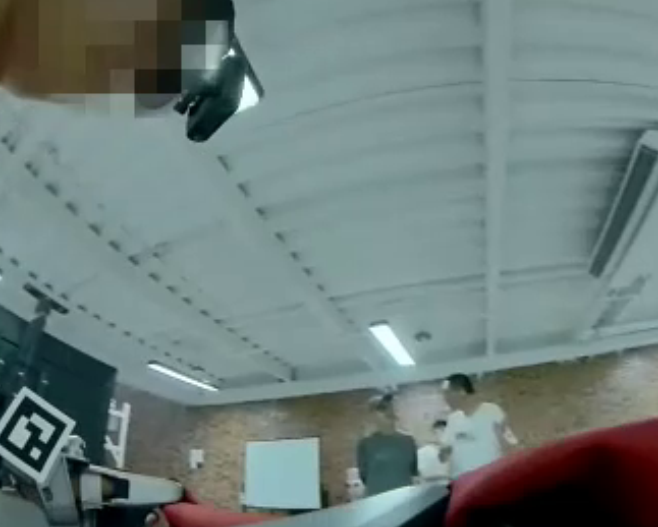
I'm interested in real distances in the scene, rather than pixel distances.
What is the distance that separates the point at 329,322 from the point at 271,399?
2238mm

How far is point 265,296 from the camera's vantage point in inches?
129.11

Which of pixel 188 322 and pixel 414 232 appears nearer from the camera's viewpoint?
pixel 414 232

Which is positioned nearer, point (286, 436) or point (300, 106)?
point (300, 106)

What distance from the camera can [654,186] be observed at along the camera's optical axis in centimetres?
122.2

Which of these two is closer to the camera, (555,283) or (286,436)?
(555,283)

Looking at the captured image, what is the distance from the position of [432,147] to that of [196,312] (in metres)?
2.941

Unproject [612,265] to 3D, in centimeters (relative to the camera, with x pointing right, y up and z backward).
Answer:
(219.9, 10.8, -178.9)

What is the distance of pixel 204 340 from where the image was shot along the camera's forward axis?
4205 millimetres

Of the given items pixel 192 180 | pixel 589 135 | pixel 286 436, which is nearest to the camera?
pixel 589 135

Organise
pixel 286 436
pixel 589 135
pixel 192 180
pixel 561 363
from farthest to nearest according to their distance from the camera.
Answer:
pixel 286 436 → pixel 561 363 → pixel 192 180 → pixel 589 135

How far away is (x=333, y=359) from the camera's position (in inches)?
176.28

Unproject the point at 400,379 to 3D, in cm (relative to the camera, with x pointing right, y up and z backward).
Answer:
(91.2, -158.9, -400.8)

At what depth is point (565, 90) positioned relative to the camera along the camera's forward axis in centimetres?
130.7

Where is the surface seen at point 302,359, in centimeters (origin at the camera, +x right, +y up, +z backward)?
(-42.8, -134.8, -451.1)

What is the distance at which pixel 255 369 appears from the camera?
4.837 meters

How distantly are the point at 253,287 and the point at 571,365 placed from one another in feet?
13.001

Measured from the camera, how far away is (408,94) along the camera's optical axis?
1610 mm

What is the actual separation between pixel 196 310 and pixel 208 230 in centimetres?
129.0

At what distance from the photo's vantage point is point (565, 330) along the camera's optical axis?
3.115m

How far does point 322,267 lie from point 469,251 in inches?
50.47

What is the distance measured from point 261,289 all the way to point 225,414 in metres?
2.907

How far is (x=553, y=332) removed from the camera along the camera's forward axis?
10.501 feet
